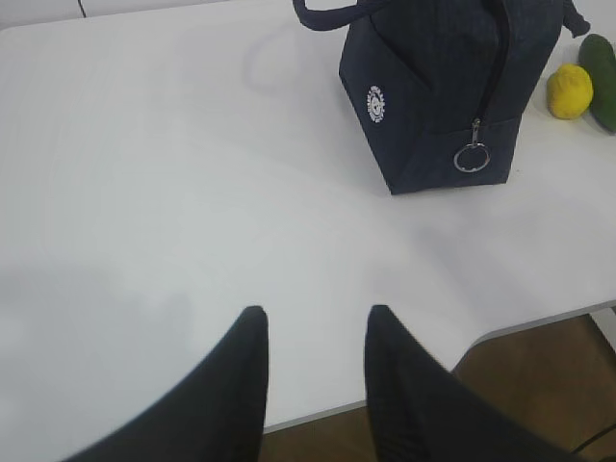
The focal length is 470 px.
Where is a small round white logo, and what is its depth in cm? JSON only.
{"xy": [374, 105], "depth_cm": 41.2}
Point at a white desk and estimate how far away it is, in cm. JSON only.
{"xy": [174, 192], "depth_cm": 41.6}
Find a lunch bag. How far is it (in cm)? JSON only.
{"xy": [433, 87], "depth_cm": 34.5}
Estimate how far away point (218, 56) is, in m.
0.533
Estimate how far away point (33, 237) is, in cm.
38.6
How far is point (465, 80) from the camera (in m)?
0.337
